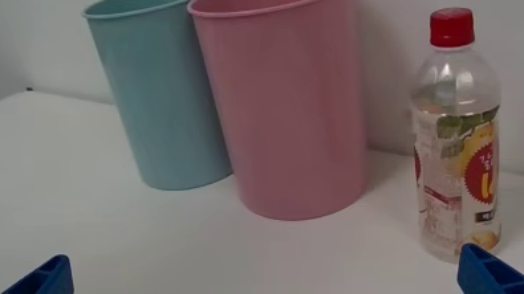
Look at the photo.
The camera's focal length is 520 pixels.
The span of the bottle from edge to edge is 62 millimetres.
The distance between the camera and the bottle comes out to 393 millimetres.
